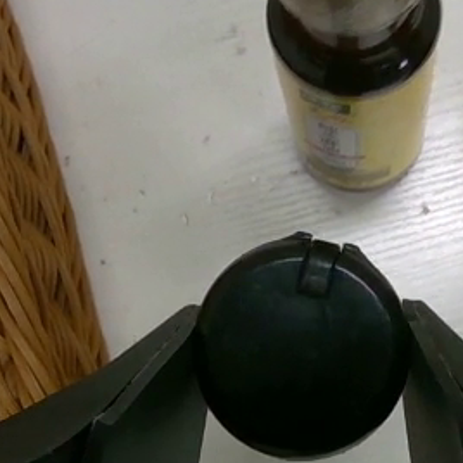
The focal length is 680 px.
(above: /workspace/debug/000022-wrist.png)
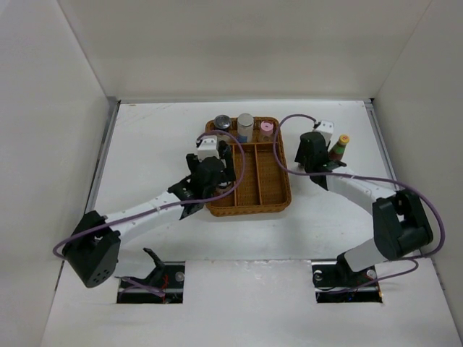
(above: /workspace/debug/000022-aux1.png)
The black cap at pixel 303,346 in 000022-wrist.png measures 41 millimeters across.
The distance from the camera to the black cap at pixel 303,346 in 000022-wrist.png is 128 millimeters.
